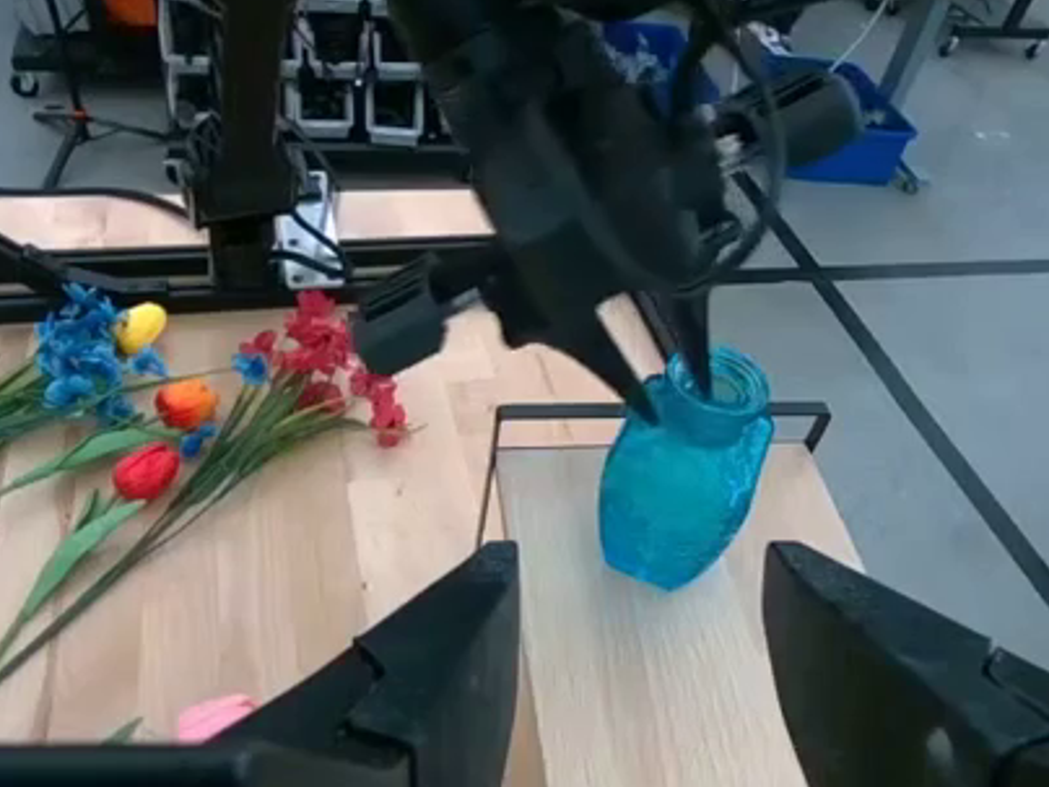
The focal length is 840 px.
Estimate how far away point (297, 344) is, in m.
0.728
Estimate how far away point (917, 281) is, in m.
2.503
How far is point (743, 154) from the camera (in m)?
0.269
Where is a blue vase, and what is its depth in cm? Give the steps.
Pixel: (681, 489)
Edge pixels: (616, 437), (754, 492)
Size in pixels = sqrt((754 - 616)**2 + (492 - 437)**2) = 149 px
Real size ~ 6.6 cm
Depth = focal length * real size / size in pixels = 840 * 6.6 / 149 = 37.2 cm
